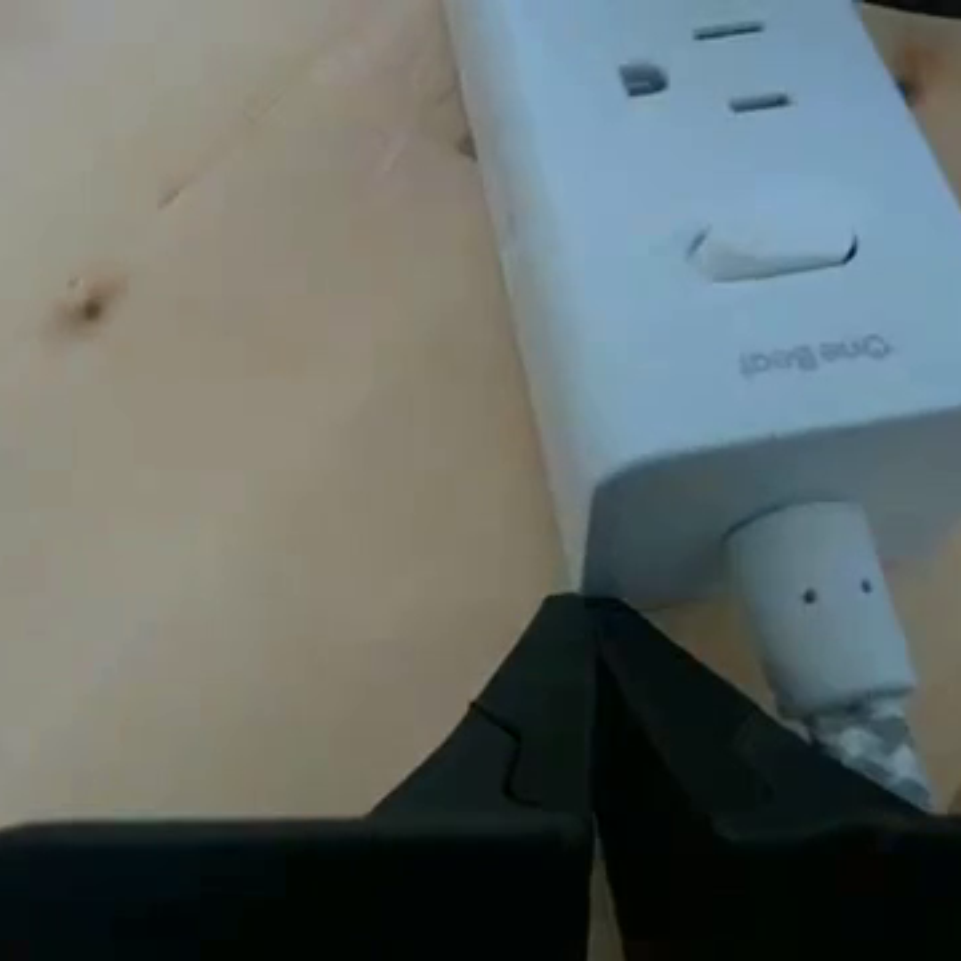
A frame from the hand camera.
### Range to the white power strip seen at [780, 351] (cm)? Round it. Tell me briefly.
9 centimeters or so.

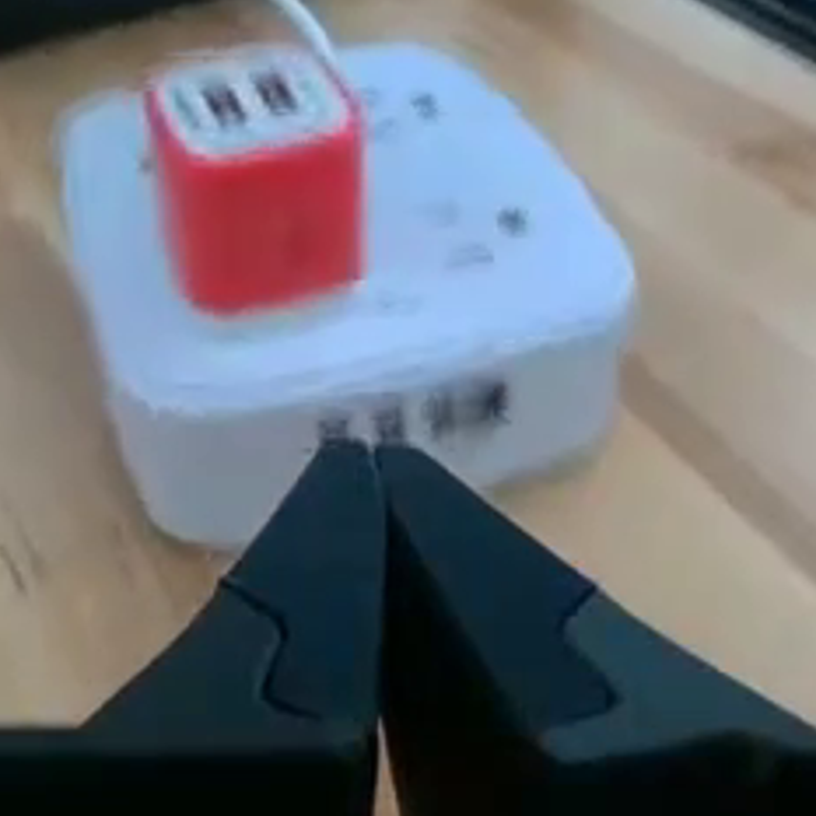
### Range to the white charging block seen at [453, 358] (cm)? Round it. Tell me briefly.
19 centimeters or so.

